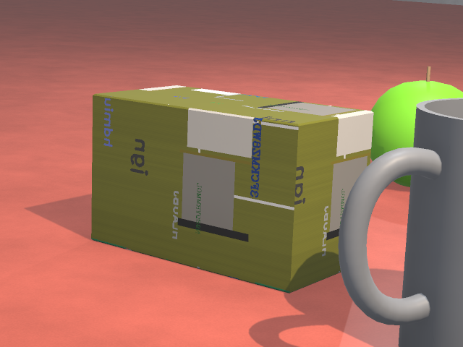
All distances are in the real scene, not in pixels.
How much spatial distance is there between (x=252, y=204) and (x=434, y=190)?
118 millimetres

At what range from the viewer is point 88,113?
0.970 metres

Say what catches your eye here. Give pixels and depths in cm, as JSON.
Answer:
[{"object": "mug", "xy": [425, 232], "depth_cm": 36.6}]

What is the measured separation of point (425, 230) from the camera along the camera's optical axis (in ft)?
1.201

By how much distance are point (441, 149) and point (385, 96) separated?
1.070ft

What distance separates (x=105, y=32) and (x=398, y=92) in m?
1.508

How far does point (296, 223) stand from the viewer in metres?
0.449

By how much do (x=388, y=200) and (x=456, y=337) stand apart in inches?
11.55

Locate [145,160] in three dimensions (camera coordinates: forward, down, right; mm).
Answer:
(496, -6, -43)

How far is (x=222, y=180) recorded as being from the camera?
1.535 feet

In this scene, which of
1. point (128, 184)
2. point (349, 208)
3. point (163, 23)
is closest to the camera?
point (349, 208)

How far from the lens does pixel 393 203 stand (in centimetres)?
64.1

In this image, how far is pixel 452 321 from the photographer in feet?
1.178

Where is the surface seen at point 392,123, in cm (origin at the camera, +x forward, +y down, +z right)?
(65.8, -3.3, 10.6)

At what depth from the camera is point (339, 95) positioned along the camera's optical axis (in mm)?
1189

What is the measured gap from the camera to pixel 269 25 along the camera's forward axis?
2.620 metres

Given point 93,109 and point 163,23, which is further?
point 163,23
